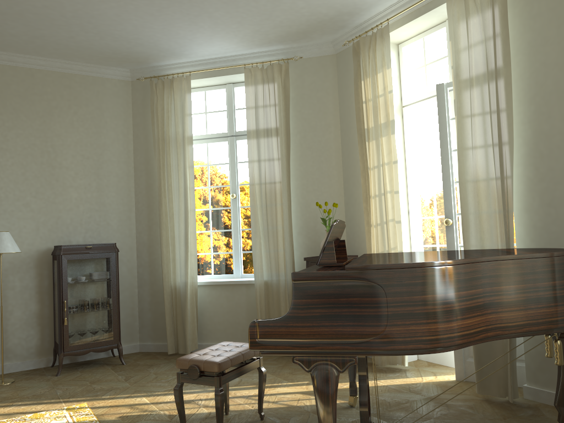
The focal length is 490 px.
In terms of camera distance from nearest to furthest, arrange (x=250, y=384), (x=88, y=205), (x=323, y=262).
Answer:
(x=323, y=262), (x=250, y=384), (x=88, y=205)

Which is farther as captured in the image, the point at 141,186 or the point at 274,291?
the point at 141,186

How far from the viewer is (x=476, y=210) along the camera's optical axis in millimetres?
3915

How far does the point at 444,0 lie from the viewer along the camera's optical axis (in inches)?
175

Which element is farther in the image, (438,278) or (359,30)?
(359,30)

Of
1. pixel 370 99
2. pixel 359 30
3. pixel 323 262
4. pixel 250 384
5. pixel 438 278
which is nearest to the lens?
pixel 438 278

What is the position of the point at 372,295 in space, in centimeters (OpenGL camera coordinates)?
(45, -42, -243)

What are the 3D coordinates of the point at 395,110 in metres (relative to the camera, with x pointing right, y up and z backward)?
(1.22, 1.08, -5.26)

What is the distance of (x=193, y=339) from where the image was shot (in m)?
5.82

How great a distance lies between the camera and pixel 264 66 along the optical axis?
5.98 m

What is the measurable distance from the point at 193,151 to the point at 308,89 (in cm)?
159

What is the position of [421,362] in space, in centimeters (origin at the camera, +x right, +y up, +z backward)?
(144, -155, -503)

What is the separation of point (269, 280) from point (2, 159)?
333 centimetres

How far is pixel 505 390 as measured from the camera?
3.79 metres

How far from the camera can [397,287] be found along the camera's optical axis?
7.94ft

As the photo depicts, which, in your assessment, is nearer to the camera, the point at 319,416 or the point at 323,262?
the point at 319,416

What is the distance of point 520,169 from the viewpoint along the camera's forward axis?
3842mm

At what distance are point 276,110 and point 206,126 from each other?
1192mm

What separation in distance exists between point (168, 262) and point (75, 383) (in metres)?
1.68

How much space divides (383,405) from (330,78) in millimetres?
3675

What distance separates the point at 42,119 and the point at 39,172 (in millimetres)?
628

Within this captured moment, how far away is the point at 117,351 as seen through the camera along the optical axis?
6.03 m

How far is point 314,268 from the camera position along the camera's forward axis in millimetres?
2841
